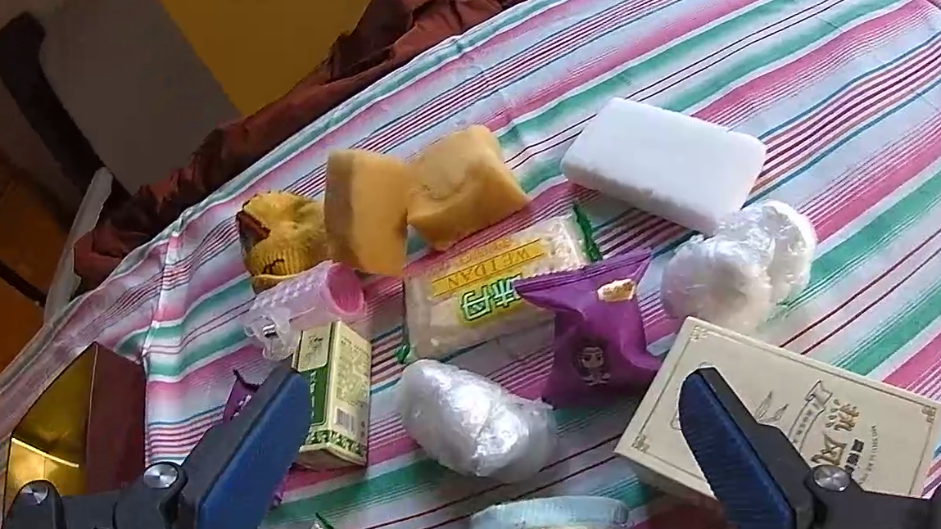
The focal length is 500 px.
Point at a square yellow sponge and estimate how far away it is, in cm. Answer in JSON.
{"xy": [465, 186], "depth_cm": 27.1}
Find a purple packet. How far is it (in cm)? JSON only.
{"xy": [602, 356], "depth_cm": 18.5}
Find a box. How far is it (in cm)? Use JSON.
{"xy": [875, 430], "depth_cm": 10.6}
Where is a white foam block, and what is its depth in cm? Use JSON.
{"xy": [679, 168], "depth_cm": 23.6}
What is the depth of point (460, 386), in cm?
19.3
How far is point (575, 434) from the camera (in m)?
0.20
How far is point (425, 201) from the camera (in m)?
0.28
